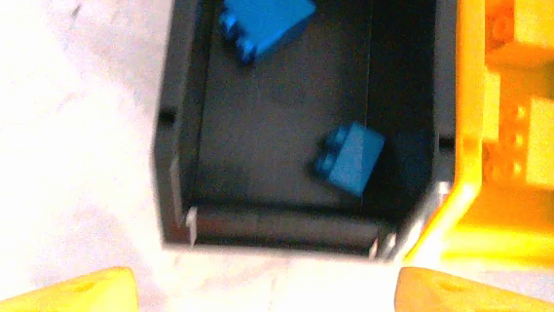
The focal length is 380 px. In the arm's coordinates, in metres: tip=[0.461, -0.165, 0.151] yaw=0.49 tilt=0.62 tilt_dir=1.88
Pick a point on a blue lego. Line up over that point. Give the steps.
Blue lego: pixel (267, 13)
Spot straight below the gripper: (239, 246)
Error right in the picture ≈ 0.013 m
Error up in the picture ≈ 0.119 m
Picture right, in the arm's axes = (cos(yaw), sin(yaw)) = (cos(0.49), sin(0.49)) = (0.882, 0.471)
Picture up, in the arm's axes = (-sin(yaw), cos(yaw)) = (-0.471, 0.882)
Move = error right × picture right + error up × picture up = 0.013 × (0.882, 0.471) + 0.119 × (-0.471, 0.882) = (-0.045, 0.111) m
New position = tip + move = (0.461, -0.165) + (-0.045, 0.111) = (0.416, -0.054) m
Length of the move = √((-0.045)² + 0.111²) = 0.120 m
Lined up to begin with (within 0.02 m)? 0.120 ≥ 0.02, so no
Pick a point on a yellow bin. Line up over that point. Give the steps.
Yellow bin: pixel (509, 213)
Spot straight below the gripper: (239, 246)
Error right in the picture ≈ 0.168 m
Error up in the picture ≈ 0.013 m
Picture right, in the arm's axes = (cos(yaw), sin(yaw)) = (cos(0.49), sin(0.49)) = (0.882, 0.471)
Picture up, in the arm's axes = (-sin(yaw), cos(yaw)) = (-0.471, 0.882)
Move = error right × picture right + error up × picture up = 0.168 × (0.882, 0.471) + 0.013 × (-0.471, 0.882) = (0.142, 0.091) m
New position = tip + move = (0.461, -0.165) + (0.142, 0.091) = (0.603, -0.074) m
Length of the move = √(0.142² + 0.091²) = 0.169 m
Lined up to begin with (within 0.02 m)? 0.169 ≥ 0.02, so no
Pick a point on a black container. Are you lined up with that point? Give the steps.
Black container: pixel (241, 132)
Spot straight below the gripper: (239, 246)
Error right in the picture ≈ 0.003 m
Error up in the picture ≈ 0.062 m
Picture right, in the arm's axes = (cos(yaw), sin(yaw)) = (cos(0.49), sin(0.49)) = (0.882, 0.471)
Picture up, in the arm's axes = (-sin(yaw), cos(yaw)) = (-0.471, 0.882)
Move = error right × picture right + error up × picture up = 0.003 × (0.882, 0.471) + 0.062 × (-0.471, 0.882) = (-0.027, 0.056) m
New position = tip + move = (0.461, -0.165) + (-0.027, 0.056) = (0.434, -0.109) m
Length of the move = √((-0.027)² + 0.056²) = 0.062 m
Lined up (within 0.02 m)? 0.062 ≥ 0.02, so no
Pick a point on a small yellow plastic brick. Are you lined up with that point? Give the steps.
Small yellow plastic brick: pixel (534, 25)
Spot straight below the gripper: (239, 246)
Error right in the picture ≈ 0.168 m
Error up in the picture ≈ 0.120 m
Picture right, in the arm's axes = (cos(yaw), sin(yaw)) = (cos(0.49), sin(0.49)) = (0.882, 0.471)
Picture up, in the arm's axes = (-sin(yaw), cos(yaw)) = (-0.471, 0.882)
Move = error right × picture right + error up × picture up = 0.168 × (0.882, 0.471) + 0.120 × (-0.471, 0.882) = (0.092, 0.185) m
New position = tip + move = (0.461, -0.165) + (0.092, 0.185) = (0.553, 0.020) m
Length of the move = √(0.092² + 0.185²) = 0.207 m
Lined up (within 0.02 m)? 0.207 ≥ 0.02, so no
